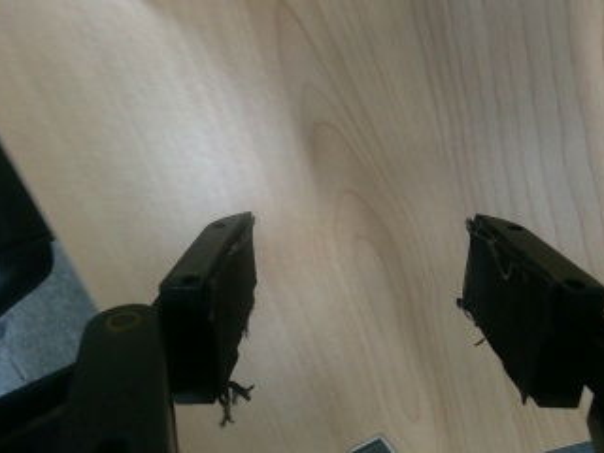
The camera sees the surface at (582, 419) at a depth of 20 centimeters.
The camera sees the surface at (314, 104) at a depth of 16 centimeters.
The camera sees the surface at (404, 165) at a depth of 17 centimeters.
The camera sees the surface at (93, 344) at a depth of 6 centimeters.
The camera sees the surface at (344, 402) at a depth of 20 centimeters.
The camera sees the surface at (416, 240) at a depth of 18 centimeters.
